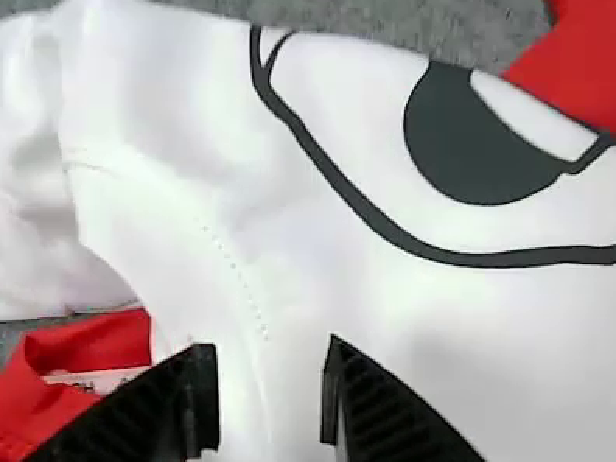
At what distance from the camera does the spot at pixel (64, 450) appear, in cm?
9.7
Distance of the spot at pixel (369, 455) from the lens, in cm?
9.9
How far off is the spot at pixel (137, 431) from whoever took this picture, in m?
0.104
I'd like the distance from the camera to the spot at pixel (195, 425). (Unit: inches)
4.7
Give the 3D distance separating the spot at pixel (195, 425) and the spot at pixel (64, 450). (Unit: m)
0.027
